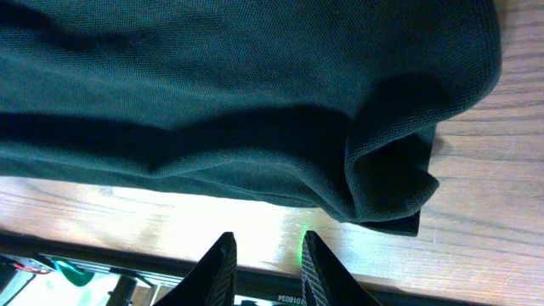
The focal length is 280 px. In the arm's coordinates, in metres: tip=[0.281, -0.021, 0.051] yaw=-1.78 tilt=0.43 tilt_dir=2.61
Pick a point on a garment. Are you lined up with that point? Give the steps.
Garment: at (273, 102)
Where the gripper would land: (284, 153)
Gap right in the image ≈ -0.008 m
Gap up in the image ≈ 0.015 m
Image right, in the arm's axes = (cos(yaw), sin(yaw)) = (cos(-1.78), sin(-1.78)) = (-0.208, -0.978)
Image up, in the arm's axes = (-sin(yaw), cos(yaw)) = (0.978, -0.208)
Move = gap right × image right + gap up × image up = -0.008 × (-0.208, -0.978) + 0.015 × (0.978, -0.208) = (0.016, 0.005) m
New position = tip + move = (0.281, -0.021) + (0.016, 0.005) = (0.297, -0.016) m
Length of the move = √(0.016² + 0.005²) = 0.017 m
Lined up (within 0.02 m)? 0.017 < 0.02, so yes
